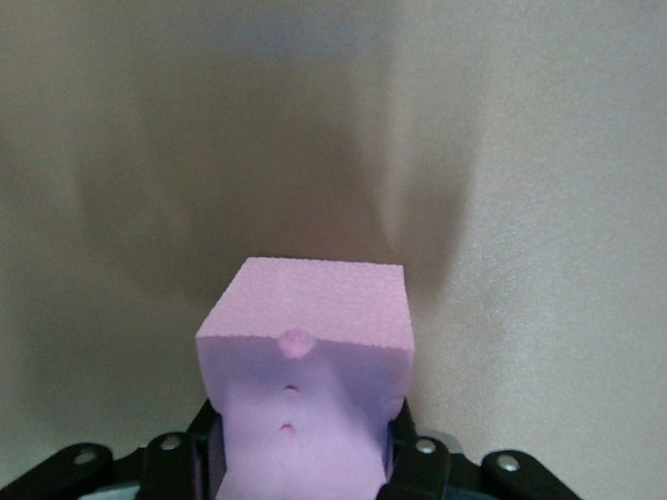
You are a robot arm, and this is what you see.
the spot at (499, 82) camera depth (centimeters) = 15
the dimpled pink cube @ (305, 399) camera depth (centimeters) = 13
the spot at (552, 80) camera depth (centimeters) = 14
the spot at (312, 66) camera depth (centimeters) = 15
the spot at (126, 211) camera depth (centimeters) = 18
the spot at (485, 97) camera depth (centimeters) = 15
